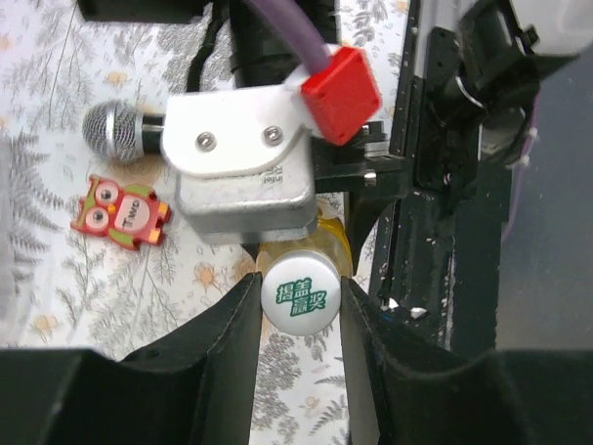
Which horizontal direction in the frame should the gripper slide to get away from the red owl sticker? right
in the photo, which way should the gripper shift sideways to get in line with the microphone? left
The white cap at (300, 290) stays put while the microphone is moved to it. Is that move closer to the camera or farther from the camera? closer
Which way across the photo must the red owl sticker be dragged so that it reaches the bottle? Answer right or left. right
